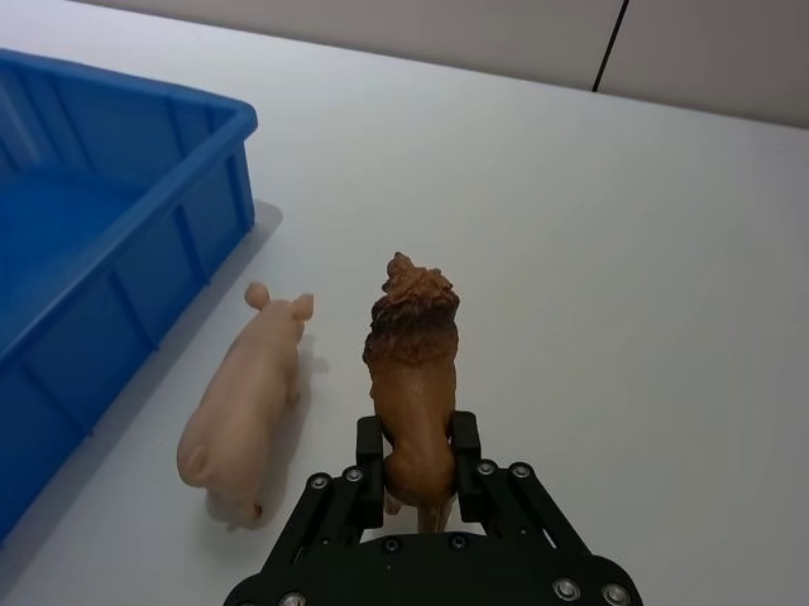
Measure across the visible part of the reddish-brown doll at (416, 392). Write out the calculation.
True span ≈ 2.8 cm
Endpoints: (371, 391), (455, 393)
Apparent span = √((455 - 371)² + (393 - 391)²) = 84 px
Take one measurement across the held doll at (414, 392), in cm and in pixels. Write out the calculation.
True span ≈ 2.8 cm
Endpoints: (371, 391), (454, 393)
Apparent span = √((454 - 371)² + (393 - 391)²) = 83 px
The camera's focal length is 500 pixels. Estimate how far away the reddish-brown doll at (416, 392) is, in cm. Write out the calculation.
Distance = focal length · true span / apparent span = 500 · 2.8 / 84 = 16.7 cm
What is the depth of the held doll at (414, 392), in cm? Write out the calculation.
Distance = focal length · true span / apparent span = 500 · 2.8 / 83 = 16.9 cm
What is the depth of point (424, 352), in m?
0.164
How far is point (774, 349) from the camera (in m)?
0.273
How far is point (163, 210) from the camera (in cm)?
21.0
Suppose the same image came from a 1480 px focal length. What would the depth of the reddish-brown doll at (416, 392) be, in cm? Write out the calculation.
Distance = focal length · true span / apparent span = 1480 · 2.8 / 84 = 49.3 cm
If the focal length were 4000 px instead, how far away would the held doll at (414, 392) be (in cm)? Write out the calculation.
Distance = focal length · true span / apparent span = 4000 · 2.8 / 83 = 134.9 cm
